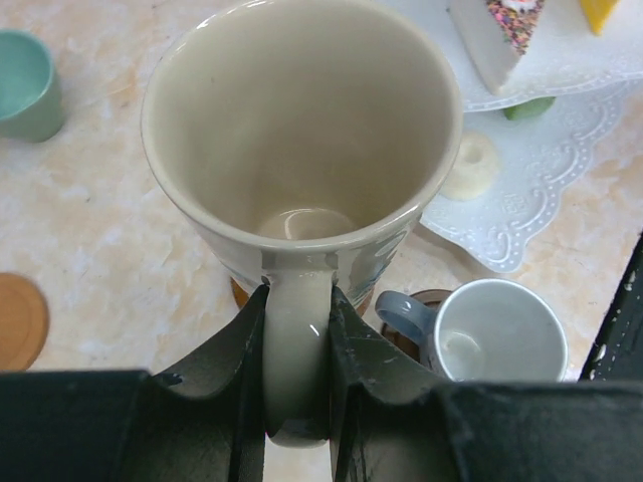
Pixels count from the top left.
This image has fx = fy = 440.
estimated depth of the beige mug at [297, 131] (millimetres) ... 175
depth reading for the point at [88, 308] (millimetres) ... 325
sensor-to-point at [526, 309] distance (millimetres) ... 247
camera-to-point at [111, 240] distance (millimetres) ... 346
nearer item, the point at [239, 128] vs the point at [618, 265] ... point at [239, 128]
